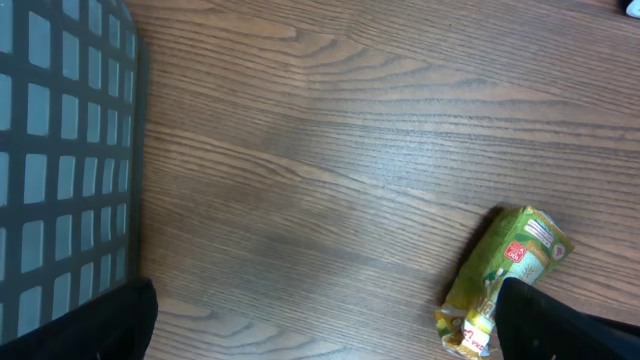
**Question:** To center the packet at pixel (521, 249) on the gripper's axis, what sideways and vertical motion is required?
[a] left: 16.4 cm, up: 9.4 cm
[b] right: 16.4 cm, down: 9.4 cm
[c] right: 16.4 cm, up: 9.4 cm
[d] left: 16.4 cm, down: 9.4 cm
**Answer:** [b]

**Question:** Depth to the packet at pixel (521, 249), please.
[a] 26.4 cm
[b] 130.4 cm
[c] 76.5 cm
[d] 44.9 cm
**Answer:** [a]

